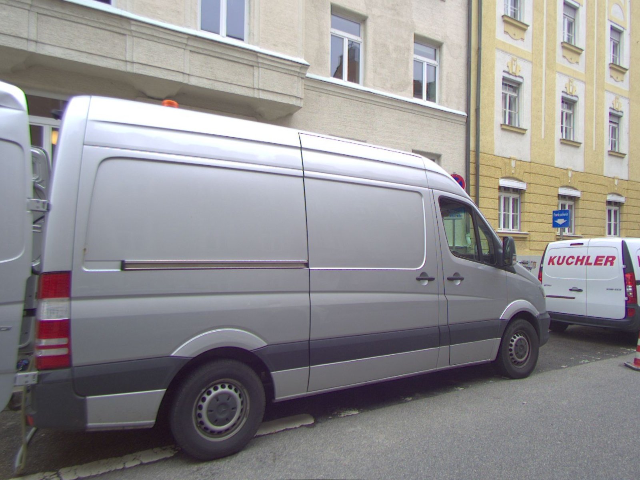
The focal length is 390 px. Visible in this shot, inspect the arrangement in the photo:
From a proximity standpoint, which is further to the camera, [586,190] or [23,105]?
[586,190]

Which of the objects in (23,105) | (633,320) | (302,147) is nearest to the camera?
(23,105)

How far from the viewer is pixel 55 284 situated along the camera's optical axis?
2451 millimetres

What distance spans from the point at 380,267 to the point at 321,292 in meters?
0.69

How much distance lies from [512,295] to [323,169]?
2.92 m

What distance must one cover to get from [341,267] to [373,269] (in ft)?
1.14

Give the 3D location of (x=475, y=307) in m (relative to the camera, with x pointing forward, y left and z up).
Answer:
(4.34, -1.72, -0.72)

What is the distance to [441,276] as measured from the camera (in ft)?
13.7

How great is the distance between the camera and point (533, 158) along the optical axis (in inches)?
599

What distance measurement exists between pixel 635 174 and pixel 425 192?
20730 millimetres

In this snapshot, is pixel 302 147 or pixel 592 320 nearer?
pixel 302 147

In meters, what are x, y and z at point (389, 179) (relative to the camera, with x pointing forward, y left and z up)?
(3.98, -0.70, 0.59)

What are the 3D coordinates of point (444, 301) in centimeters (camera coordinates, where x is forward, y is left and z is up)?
(407, -129, -62)

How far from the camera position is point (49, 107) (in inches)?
115

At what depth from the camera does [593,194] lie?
56.6ft

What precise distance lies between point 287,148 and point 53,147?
1.70m

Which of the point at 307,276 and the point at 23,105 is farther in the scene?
the point at 307,276

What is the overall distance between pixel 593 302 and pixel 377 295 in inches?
204

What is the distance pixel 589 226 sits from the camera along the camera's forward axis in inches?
674

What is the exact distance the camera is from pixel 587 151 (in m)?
17.1

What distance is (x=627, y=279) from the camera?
636cm

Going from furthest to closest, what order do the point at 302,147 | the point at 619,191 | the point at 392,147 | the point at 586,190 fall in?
the point at 619,191, the point at 586,190, the point at 392,147, the point at 302,147

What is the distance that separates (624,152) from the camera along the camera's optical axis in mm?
18514
